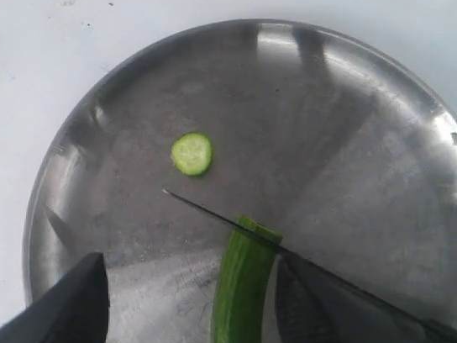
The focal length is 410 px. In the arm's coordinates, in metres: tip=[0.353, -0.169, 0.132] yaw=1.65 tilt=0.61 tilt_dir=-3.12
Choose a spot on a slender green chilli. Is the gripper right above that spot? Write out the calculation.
Slender green chilli: at (240, 319)
Going straight down, the gripper lands at: (180, 282)
Offset right in the image ≈ 0.028 m
Offset up in the image ≈ -0.016 m
Image right, in the arm's axes = (cos(yaw), sin(yaw)) = (cos(1.65), sin(1.65)) = (-0.079, 0.997)
Image up, in the arm's axes = (-sin(yaw), cos(yaw)) = (-0.997, -0.079)
Move = offset right · image right + offset up · image up = 0.028 · (-0.079, 0.997) + (-0.016) · (-0.997, -0.079) = (0.014, 0.029) m
New position = tip + move = (0.353, -0.169) + (0.014, 0.029) = (0.367, -0.140) m
Length of the move = √(0.014² + 0.029²) = 0.032 m
Lined up (within 0.02 m)? 0.032 ≥ 0.02, so no
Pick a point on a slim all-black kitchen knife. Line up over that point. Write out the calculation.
Slim all-black kitchen knife: at (205, 210)
Going straight down, the gripper lands at: (180, 282)
Offset right in the image ≈ 0.013 m
Offset up in the image ≈ 0.039 m
Image right, in the arm's axes = (cos(yaw), sin(yaw)) = (cos(1.65), sin(1.65)) = (-0.079, 0.997)
Image up, in the arm's axes = (-sin(yaw), cos(yaw)) = (-0.997, -0.079)
Move = offset right · image right + offset up · image up = 0.013 · (-0.079, 0.997) + 0.039 · (-0.997, -0.079) = (-0.040, 0.010) m
New position = tip + move = (0.353, -0.169) + (-0.040, 0.010) = (0.313, -0.159) m
Length of the move = √((-0.040)² + 0.010²) = 0.041 m
Lined up to begin with (within 0.02 m)? 0.041 ≥ 0.02, so no
